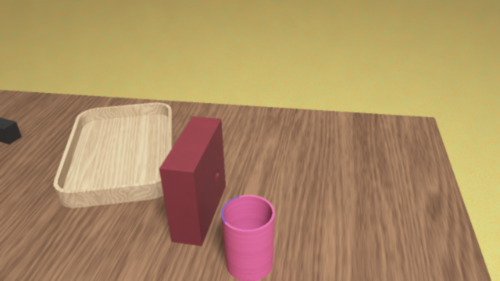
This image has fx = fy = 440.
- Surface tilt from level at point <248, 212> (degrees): 89
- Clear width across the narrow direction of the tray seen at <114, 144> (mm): 130
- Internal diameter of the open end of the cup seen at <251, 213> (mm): 45
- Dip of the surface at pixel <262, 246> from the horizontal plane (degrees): 89
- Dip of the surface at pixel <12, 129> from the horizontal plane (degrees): 90
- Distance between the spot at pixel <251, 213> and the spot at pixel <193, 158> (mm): 79
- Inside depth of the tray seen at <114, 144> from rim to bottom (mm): 18
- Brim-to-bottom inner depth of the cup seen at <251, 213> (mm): 64
